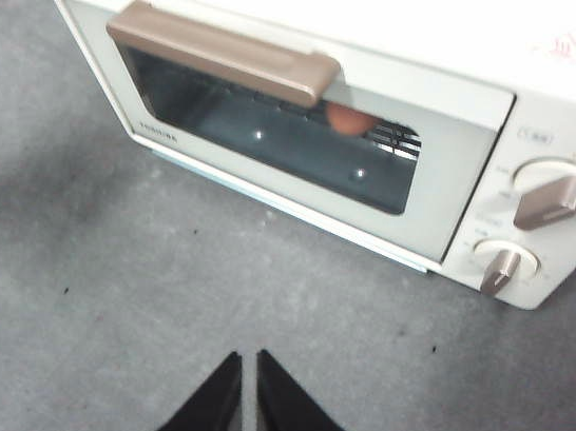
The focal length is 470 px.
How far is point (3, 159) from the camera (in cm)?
48.9
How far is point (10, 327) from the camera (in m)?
0.399
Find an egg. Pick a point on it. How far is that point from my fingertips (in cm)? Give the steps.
Where the fingertips would meet: at (250, 365), depth ≈ 12.3 cm
Egg: at (349, 121), depth ≈ 29.0 cm
Ahead = object depth − fingertip depth = 29.0 − 12.3 = 16.7 cm
Right of the fingertips ≈ 6.2 cm
Down from the fingertips ≈ -10.9 cm
Distance = √(ahead² + right² + down²) = √(16.7² + 6.2² + (-10.9)²) = 20.9 cm
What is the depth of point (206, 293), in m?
0.388
